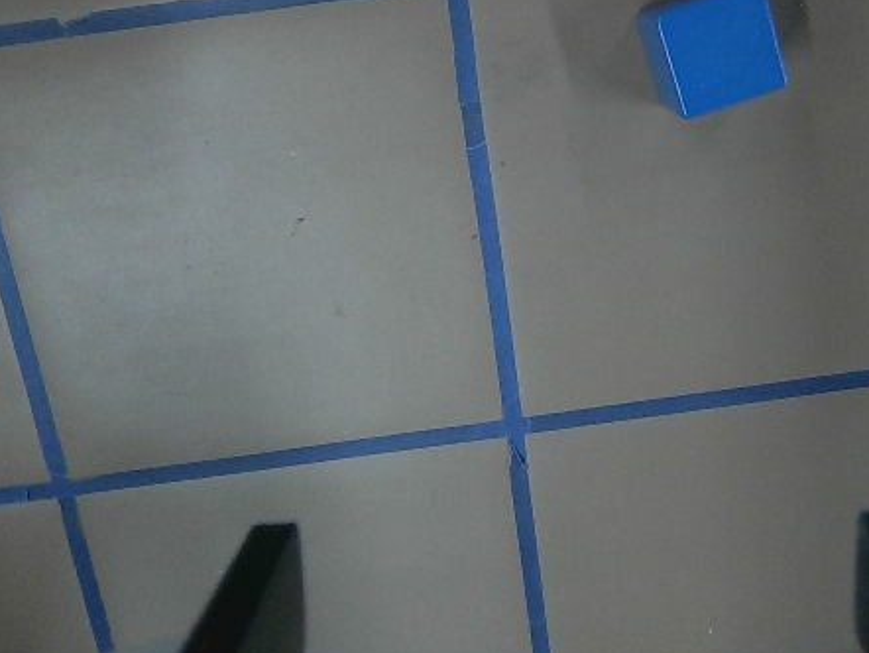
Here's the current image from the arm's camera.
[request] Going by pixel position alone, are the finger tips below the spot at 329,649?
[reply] nope
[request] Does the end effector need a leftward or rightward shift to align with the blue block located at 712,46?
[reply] right
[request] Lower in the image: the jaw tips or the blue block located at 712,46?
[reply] the jaw tips
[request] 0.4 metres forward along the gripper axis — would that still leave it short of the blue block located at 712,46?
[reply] nope
